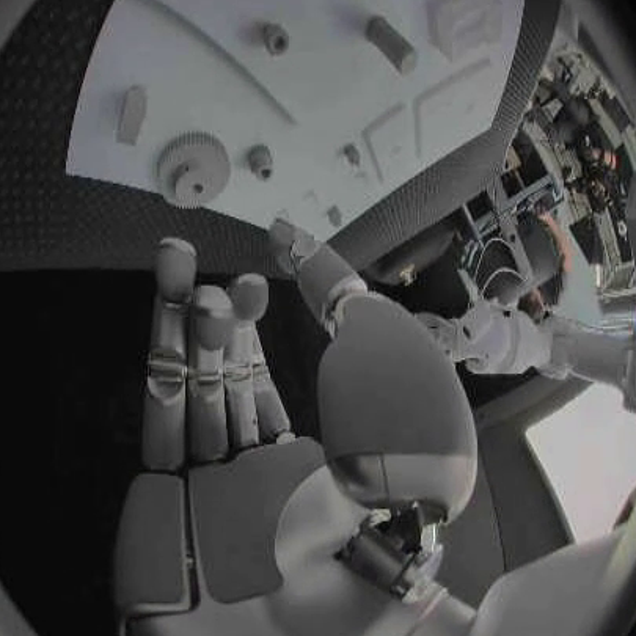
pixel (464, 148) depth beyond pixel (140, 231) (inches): 5
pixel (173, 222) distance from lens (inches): 7
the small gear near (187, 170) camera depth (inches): 5
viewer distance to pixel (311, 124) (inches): 6
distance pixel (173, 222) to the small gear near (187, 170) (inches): 3
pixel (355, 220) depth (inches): 16
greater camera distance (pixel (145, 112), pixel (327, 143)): pixel (327, 143)
